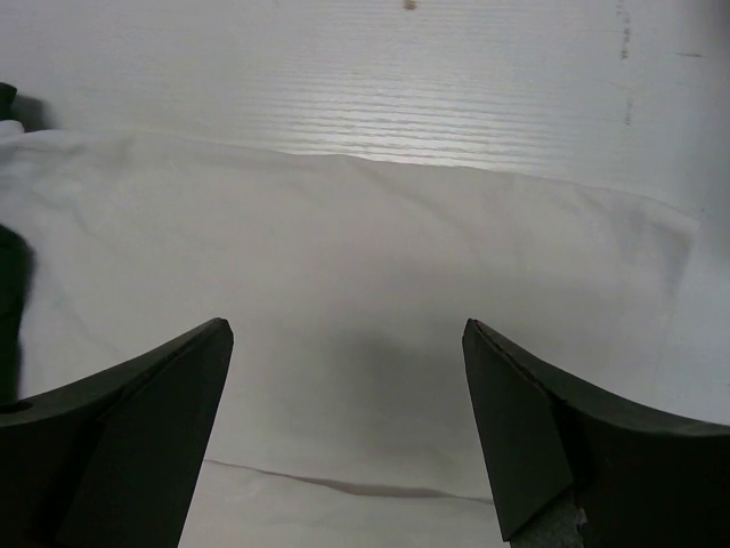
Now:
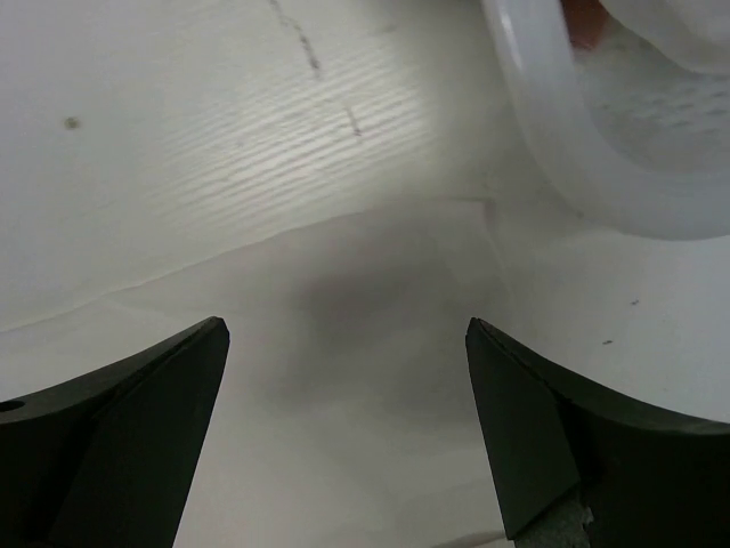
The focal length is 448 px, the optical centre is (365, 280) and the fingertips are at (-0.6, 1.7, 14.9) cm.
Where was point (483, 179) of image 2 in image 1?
[703, 203]
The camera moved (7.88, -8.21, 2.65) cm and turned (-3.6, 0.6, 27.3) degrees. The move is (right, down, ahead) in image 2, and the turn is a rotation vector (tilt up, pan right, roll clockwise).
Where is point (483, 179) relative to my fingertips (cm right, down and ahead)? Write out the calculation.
Match in image 1: (703, 203)
Lens distortion: small
With the camera's turn undone = (703, 203) rotated by (3.6, -0.6, -27.3) degrees = (623, 27)
Parallax in y = 27 - 179 = -152 px
Pixels from centre = 27 - 280 = -253 px
Depth = (focal length · move down - pixels from centre · move ahead) / parallax = (448 · (-8.21) - (-253) · 2.65) / (-152) = (-3678.08 - (-670.45)) / (-152) = -3007.63 / (-152) = 19.8 cm
Right of the camera = (x - centre x) · depth / focal length = (483 - 365) · 19.8 / 448 = 5.2 cm
Down from the camera = (y - centre y) · depth / focal length = (179 - 280) · 19.8 / 448 = -4.5 cm
Offset = (right, down, depth) - fingertips = (5.2, -4.5, 19.8) - (-0.6, 1.7, 14.9) = (5.8, -6.2, 4.9) cm
Would the fingertips close on that exact spot? no
